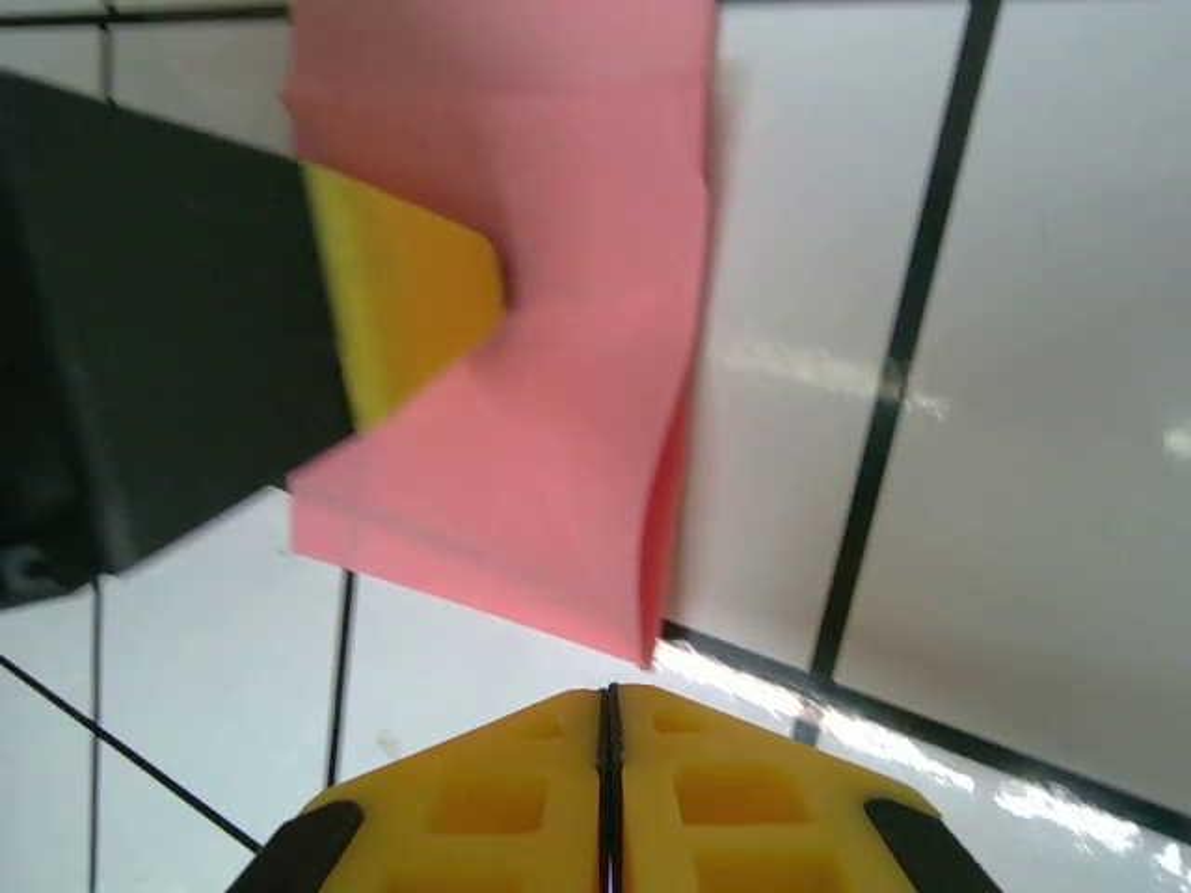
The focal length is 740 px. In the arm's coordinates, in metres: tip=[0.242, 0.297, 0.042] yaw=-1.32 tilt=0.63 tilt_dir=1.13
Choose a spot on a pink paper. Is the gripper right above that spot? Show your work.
Pink paper: pixel (518, 493)
Spot straight below the gripper: (707, 646)
Offset right in the image ≈ -0.037 m
Offset up in the image ≈ 0.024 m
Image right, in the arm's axes = (cos(yaw), sin(yaw)) = (cos(-1.32), sin(-1.32)) = (0.248, -0.969)
Image up, in the arm's axes = (-sin(yaw), cos(yaw)) = (0.969, 0.248)
Move = offset right × image right + offset up × image up = -0.037 × (0.248, -0.969) + 0.024 × (0.969, 0.248) = (0.014, 0.042) m
Goal = tip + move = (0.242, 0.297) + (0.014, 0.042) = (0.256, 0.339) m
Distance to move = √(0.014² + 0.042²) = 0.044 m
Lined up (within 0.02 m)? 0.044 ≥ 0.02, so no
